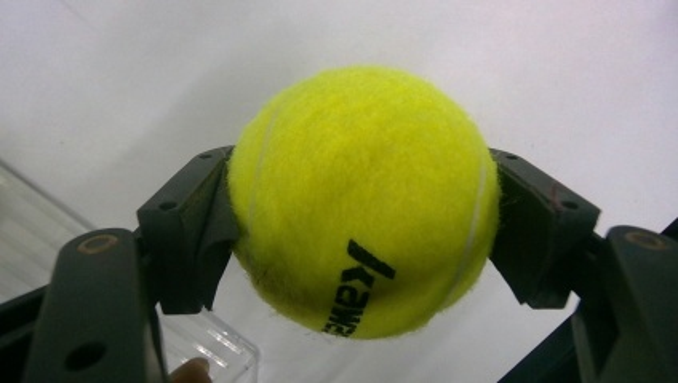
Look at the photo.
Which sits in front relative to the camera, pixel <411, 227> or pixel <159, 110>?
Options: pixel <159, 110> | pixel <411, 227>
pixel <411, 227>
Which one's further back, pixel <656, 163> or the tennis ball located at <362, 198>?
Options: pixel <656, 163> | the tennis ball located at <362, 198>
pixel <656, 163>
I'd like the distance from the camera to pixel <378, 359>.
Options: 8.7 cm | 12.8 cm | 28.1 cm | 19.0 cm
19.0 cm
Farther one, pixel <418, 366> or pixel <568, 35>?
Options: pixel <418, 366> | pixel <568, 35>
pixel <418, 366>
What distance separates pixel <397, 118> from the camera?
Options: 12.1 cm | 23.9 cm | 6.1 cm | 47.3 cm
6.1 cm
